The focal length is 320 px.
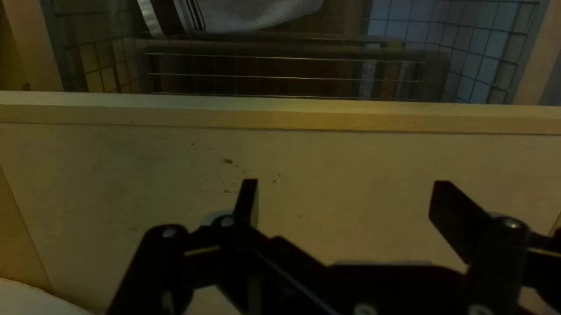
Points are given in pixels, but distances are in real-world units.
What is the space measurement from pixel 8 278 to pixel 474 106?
1.562 feet

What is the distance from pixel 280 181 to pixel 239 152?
1.79 inches

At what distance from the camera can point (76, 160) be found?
0.267 m

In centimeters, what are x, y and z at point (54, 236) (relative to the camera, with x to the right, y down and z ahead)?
(-21.6, 7.4, 30.4)

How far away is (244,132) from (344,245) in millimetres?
156

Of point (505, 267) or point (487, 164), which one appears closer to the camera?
point (505, 267)

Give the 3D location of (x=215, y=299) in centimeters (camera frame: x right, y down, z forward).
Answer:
(-7.4, 15.5, 35.3)

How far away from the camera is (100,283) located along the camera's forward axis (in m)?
0.335

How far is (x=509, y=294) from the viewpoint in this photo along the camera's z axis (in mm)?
74

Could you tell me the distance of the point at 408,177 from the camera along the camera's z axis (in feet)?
0.948

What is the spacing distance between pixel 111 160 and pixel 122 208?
0.162ft

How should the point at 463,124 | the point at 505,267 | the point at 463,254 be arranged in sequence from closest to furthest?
1. the point at 505,267
2. the point at 463,254
3. the point at 463,124

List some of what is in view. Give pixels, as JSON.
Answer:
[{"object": "basket", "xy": [477, 48]}]

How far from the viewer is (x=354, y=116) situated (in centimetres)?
25.8

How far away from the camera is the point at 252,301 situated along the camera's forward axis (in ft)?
0.323

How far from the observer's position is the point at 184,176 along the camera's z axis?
27.9 centimetres

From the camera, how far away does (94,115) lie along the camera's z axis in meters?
0.250

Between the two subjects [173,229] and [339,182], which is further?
[339,182]
